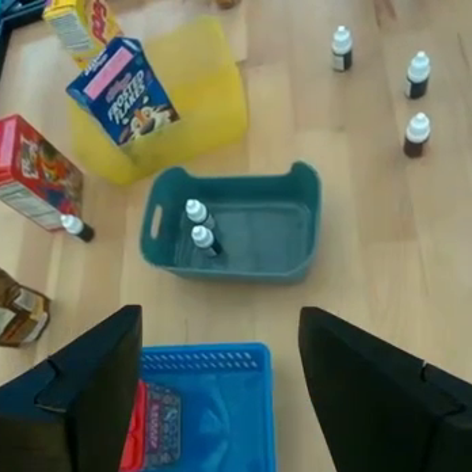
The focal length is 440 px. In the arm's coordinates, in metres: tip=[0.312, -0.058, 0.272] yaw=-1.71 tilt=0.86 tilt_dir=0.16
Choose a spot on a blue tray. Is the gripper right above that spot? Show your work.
Blue tray: at (219, 373)
Where the gripper would land: (308, 420)
Offset right in the picture: about -0.070 m
Offset up in the picture: about 0.040 m
Picture right, in the arm's axes = (cos(yaw), sin(yaw)) = (cos(-1.71), sin(-1.71)) = (-0.139, -0.990)
Picture up, in the arm's axes = (-sin(yaw), cos(yaw)) = (0.990, -0.139)
Move = offset right * picture right + offset up * picture up = -0.070 * (-0.139, -0.990) + 0.040 * (0.990, -0.139) = (0.049, 0.064) m
Goal = tip + move = (0.312, -0.058) + (0.049, 0.064) = (0.361, 0.006) m
Length of the move = sqrt(0.049^2 + 0.064^2) = 0.081 m
Lined up (within 0.02 m)? 0.081 >= 0.02, so no
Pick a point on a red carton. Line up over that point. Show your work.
Red carton: at (29, 175)
Where the gripper would land: (308, 420)
Offset right in the picture: about -0.231 m
Offset up in the picture: about 0.224 m
Picture right, in the arm's axes = (cos(yaw), sin(yaw)) = (cos(-1.71), sin(-1.71)) = (-0.139, -0.990)
Picture up, in the arm's axes = (-sin(yaw), cos(yaw)) = (0.990, -0.139)
Move = offset right * picture right + offset up * picture up = -0.231 * (-0.139, -0.990) + 0.224 * (0.990, -0.139) = (0.254, 0.198) m
Goal = tip + move = (0.312, -0.058) + (0.254, 0.198) = (0.566, 0.140) m
Length of the move = sqrt(0.254^2 + 0.198^2) = 0.322 m
Lined up already (within 0.02 m)? 0.322 >= 0.02, so no
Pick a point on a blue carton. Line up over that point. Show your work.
Blue carton: at (115, 88)
Where the gripper would land: (308, 420)
Offset right in the picture: about -0.128 m
Offset up in the picture: about 0.281 m
Picture right, in the arm's axes = (cos(yaw), sin(yaw)) = (cos(-1.71), sin(-1.71)) = (-0.139, -0.990)
Picture up, in the arm's axes = (-sin(yaw), cos(yaw)) = (0.990, -0.139)
Move = offset right * picture right + offset up * picture up = -0.128 * (-0.139, -0.990) + 0.281 * (0.990, -0.139) = (0.296, 0.088) m
Goal = tip + move = (0.312, -0.058) + (0.296, 0.088) = (0.608, 0.030) m
Length of the move = sqrt(0.296^2 + 0.088^2) = 0.309 m
Lined up already (within 0.02 m)? 0.309 >= 0.02, so no
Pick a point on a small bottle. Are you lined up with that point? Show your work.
Small bottle: at (421, 63)
Where the gripper would land: (308, 420)
Offset right in the picture: about 0.137 m
Offset up in the picture: about 0.286 m
Picture right, in the arm's axes = (cos(yaw), sin(yaw)) = (cos(-1.71), sin(-1.71)) = (-0.139, -0.990)
Picture up, in the arm's axes = (-sin(yaw), cos(yaw)) = (0.990, -0.139)
Move = offset right * picture right + offset up * picture up = 0.137 * (-0.139, -0.990) + 0.286 * (0.990, -0.139) = (0.264, -0.175) m
Goal = tip + move = (0.312, -0.058) + (0.264, -0.175) = (0.576, -0.233) m
Length of the move = sqrt(0.264^2 + (-0.175)^2) = 0.317 m
Lined up (within 0.02 m)? 0.317 >= 0.02, so no
